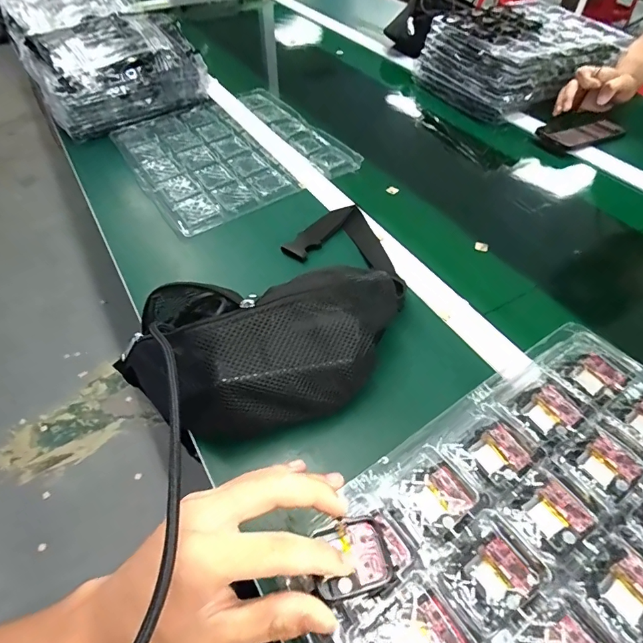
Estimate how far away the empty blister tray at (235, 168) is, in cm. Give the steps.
Endpoints: (164, 215), (345, 144)
Real size ≈ 33.4 cm
Apparent size = √((345 - 164)² + (215 - 144)²) = 194 px
Focal length ≈ 430 px
Distance from the camera = focal length × real size / apparent size = 430 × 33.4 / 194 = 74.0 cm
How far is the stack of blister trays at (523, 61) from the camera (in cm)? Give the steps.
Endpoints: (414, 74), (629, 44)
Real size ≈ 44.6 cm
Apparent size = √((629 - 414)² + (74 - 44)²) = 217 px
Distance from the camera = focal length × real size / apparent size = 430 × 44.6 / 217 = 88.4 cm
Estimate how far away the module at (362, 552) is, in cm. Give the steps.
Endpoints: (352, 518), (352, 598)
Real size ≈ 4.4 cm
Apparent size = 598 - 518 = 80 px
Distance from the camera = focal length × real size / apparent size = 430 × 4.4 / 80 = 23.7 cm
